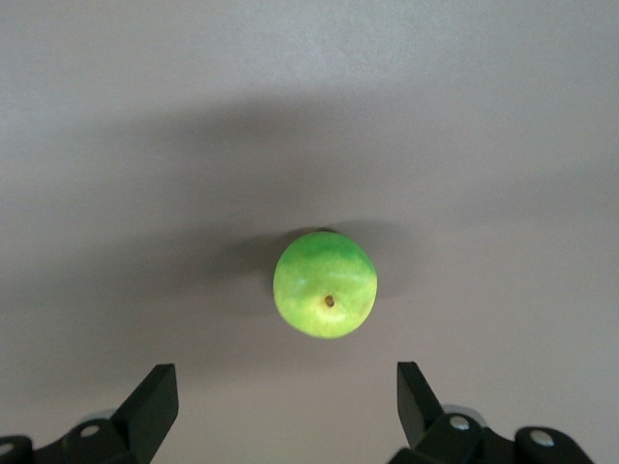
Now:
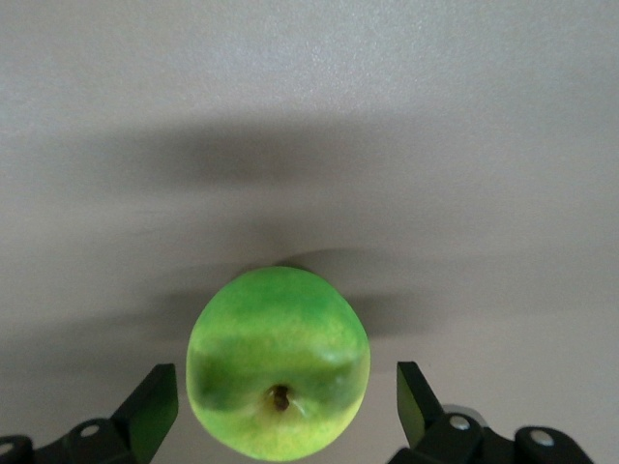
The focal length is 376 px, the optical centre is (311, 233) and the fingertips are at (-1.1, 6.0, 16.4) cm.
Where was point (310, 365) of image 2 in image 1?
[345, 281]
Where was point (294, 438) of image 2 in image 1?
[337, 323]
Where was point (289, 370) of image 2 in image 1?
[334, 284]
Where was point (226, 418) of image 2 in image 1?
[301, 311]
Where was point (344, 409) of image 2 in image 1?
[364, 307]
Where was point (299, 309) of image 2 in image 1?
[339, 252]
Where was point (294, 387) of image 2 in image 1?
[337, 294]
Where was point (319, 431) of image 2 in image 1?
[350, 319]
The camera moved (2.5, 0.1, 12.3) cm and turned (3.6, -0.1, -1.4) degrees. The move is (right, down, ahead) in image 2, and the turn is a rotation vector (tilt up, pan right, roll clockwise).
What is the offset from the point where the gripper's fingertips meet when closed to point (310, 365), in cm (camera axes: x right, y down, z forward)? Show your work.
In image 1: (345, 281)
Lens distortion: small
Corrected for the turn = (345, 281) rotated by (-3.6, 0.1, 1.4) degrees = (345, 306)
Parallax in y = 306 - 365 = -59 px
Pixels from centre = 306 - 233 = 73 px
Depth = (focal length × move down - pixels from centre × move ahead) / parallax = (376 × 0.1 - 73 × 12.3) / (-59) = (37.6 - 897.9) / (-59) = -860.3 / (-59) = 14.6 cm
Right of the camera = (x - centre x) × depth / focal length = (310 - 311) × 14.6 / 376 = 0.0 cm
Down from the camera = (y - centre y) × depth / focal length = (365 - 233) × 14.6 / 376 = 5.1 cm
Offset = (right, down, depth) - fingertips = (0.0, 5.1, 14.6) - (-1.1, 6.0, 16.4) = (1.1, -0.9, -1.8) cm
Between the fingers? yes
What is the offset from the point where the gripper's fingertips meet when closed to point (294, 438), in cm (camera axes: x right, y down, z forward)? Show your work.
In image 1: (337, 323)
Lens distortion: small
Corrected for the turn = (337, 323) rotated by (-3.6, 0.1, 1.4) degrees = (336, 349)
Parallax in y = 349 - 438 = -89 px
Pixels from centre = 349 - 233 = 116 px
Depth = (focal length × move down - pixels from centre × move ahead) / parallax = (376 × 0.1 - 116 × 12.3) / (-89) = (37.6 - 1426.8) / (-89) = -1389.2 / (-89) = 15.6 cm
Right of the camera = (x - centre x) × depth / focal length = (294 - 311) × 15.6 / 376 = -0.7 cm
Down from the camera = (y - centre y) × depth / focal length = (438 - 233) × 15.6 / 376 = 8.5 cm
Offset = (right, down, depth) - fingertips = (-0.7, 8.5, 15.6) - (-1.1, 6.0, 16.4) = (0.4, 2.5, -0.8) cm
Between the fingers? no
